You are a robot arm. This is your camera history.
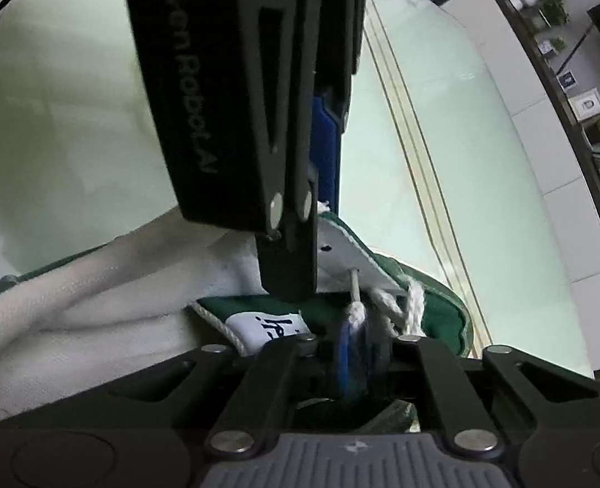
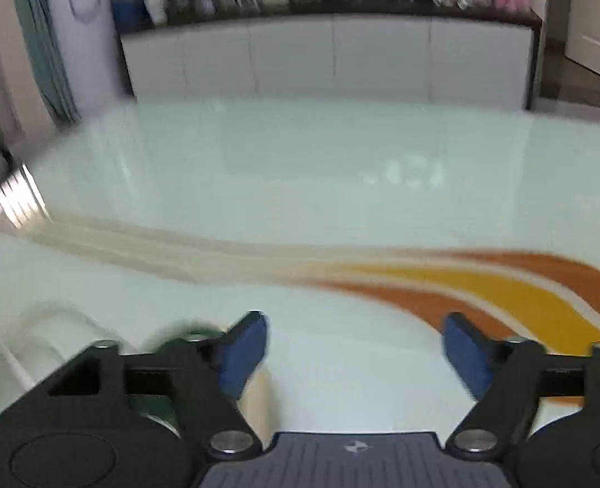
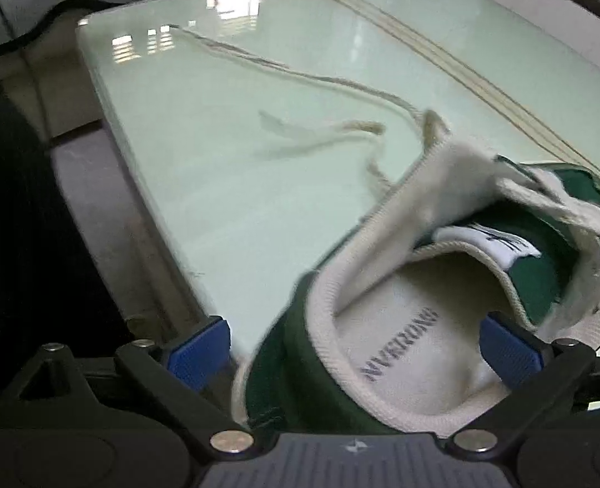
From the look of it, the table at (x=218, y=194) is 25.7 centimeters from the camera.
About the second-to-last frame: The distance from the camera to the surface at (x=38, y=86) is 198.2 centimeters.
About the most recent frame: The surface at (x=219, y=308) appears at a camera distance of 21.2 centimeters.
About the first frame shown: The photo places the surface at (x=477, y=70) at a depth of 56.8 centimeters.
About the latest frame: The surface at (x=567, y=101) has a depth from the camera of 42.0 centimeters.
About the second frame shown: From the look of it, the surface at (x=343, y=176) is 44.6 centimeters from the camera.
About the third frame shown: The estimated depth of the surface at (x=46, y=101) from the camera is 86.8 centimeters.
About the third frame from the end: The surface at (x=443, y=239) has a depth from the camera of 32.1 centimeters.
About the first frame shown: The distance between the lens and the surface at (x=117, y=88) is 18.0 centimeters.
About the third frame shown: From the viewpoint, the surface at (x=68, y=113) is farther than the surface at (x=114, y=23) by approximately 55.7 centimeters.
